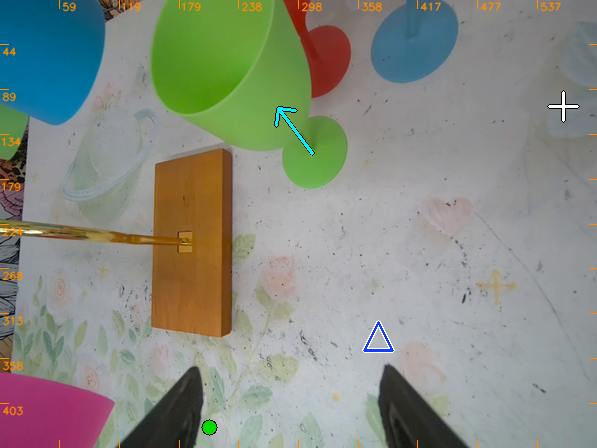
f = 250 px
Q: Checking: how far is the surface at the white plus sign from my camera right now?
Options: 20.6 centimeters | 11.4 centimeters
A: 20.6 centimeters
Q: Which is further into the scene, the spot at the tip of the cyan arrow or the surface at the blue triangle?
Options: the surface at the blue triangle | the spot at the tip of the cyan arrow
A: the surface at the blue triangle
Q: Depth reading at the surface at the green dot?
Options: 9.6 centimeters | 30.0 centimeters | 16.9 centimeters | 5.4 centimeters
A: 30.0 centimeters
